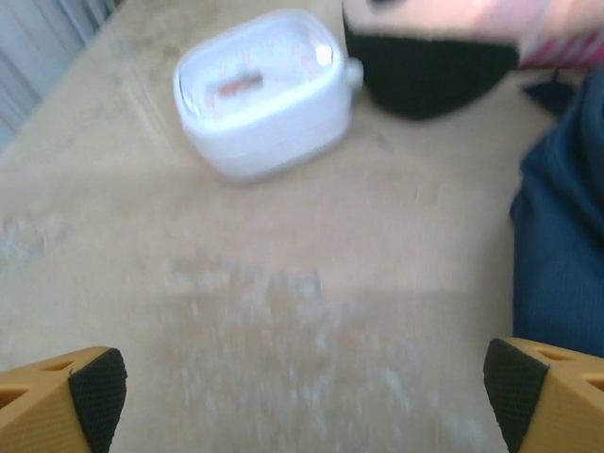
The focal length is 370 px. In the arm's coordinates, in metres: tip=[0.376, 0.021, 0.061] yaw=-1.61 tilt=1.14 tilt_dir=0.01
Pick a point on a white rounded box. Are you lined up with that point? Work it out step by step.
White rounded box: at (260, 92)
Where the gripper would land, going straight down: (321, 411)
Offset right in the picture ~ -0.025 m
Offset up in the picture ~ 0.142 m
Picture right, in the arm's axes = (cos(yaw), sin(yaw)) = (cos(-1.61), sin(-1.61)) = (-0.039, -0.999)
Picture up, in the arm's axes = (-sin(yaw), cos(yaw)) = (0.999, -0.039)
Move = offset right * picture right + offset up * picture up = -0.025 * (-0.039, -0.999) + 0.142 * (0.999, -0.039) = (0.143, 0.019) m
Goal = tip + move = (0.376, 0.021) + (0.143, 0.019) = (0.519, 0.040) m
Length of the move = sqrt(0.143**2 + 0.019**2) = 0.144 m
Lined up (within 0.02 m)? 0.144 >= 0.02, so no
